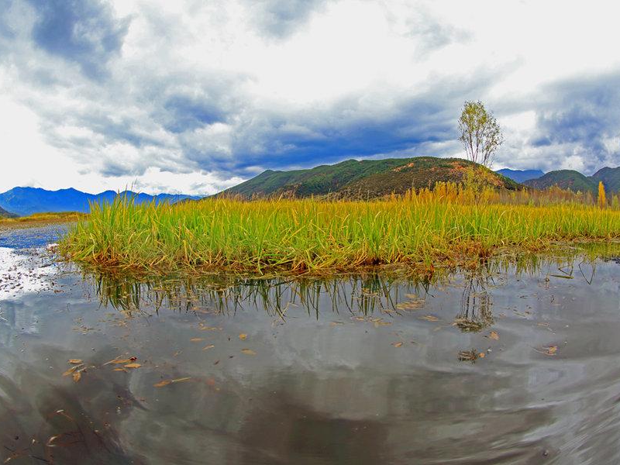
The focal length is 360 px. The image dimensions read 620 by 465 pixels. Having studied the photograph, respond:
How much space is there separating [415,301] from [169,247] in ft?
12.9

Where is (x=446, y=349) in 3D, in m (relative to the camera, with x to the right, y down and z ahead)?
(0.95, 0.82, 2.52)

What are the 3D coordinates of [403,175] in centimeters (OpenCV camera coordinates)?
(1800, -1096, 6948)

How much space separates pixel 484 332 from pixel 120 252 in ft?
17.4

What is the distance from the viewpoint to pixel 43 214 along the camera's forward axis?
24021mm

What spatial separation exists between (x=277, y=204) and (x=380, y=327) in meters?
4.89

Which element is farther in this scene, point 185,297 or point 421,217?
point 421,217

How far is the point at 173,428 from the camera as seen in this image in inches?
68.4

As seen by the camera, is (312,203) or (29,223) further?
(29,223)

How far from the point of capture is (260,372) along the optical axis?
2.26 metres

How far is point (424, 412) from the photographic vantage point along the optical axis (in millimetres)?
1811

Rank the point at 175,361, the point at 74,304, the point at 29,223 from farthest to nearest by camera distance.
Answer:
the point at 29,223 → the point at 74,304 → the point at 175,361

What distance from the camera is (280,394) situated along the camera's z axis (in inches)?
79.1

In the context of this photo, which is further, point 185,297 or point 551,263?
point 551,263

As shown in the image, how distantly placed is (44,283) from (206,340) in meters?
3.30

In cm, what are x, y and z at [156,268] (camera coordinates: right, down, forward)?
(-224, 53, 531)

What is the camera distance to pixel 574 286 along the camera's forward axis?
4419 mm

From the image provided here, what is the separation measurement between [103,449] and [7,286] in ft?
13.4

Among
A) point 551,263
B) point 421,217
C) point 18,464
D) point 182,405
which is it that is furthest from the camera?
point 421,217

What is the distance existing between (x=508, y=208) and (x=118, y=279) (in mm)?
9635

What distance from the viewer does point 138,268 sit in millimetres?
5450

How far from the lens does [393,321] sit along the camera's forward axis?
3140 mm

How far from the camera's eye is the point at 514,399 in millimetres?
1896
